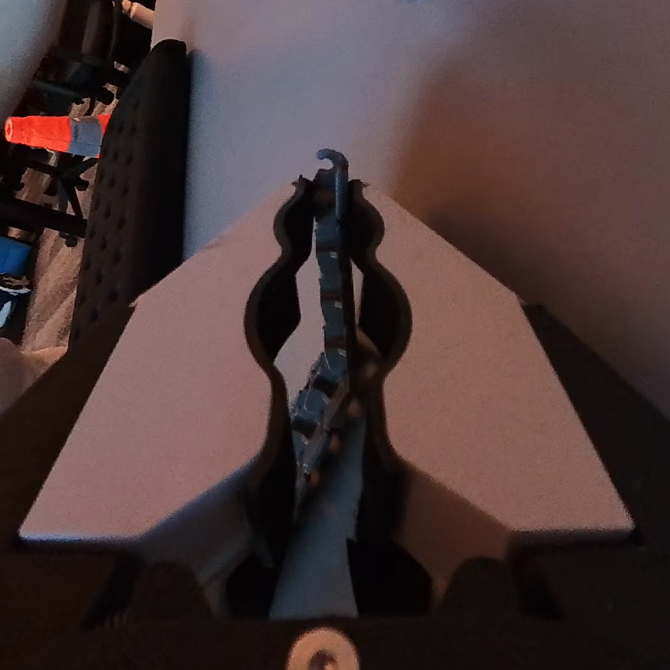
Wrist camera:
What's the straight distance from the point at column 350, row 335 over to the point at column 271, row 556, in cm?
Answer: roughly 7.3 centimetres
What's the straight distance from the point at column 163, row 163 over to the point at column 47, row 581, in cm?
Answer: roughly 27.8 centimetres
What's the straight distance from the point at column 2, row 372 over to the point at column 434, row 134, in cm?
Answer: roughly 33.3 centimetres
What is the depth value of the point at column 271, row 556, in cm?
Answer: roughly 18.6 centimetres
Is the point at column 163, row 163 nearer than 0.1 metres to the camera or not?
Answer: no
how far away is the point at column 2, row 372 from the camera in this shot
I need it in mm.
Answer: roughly 391 millimetres
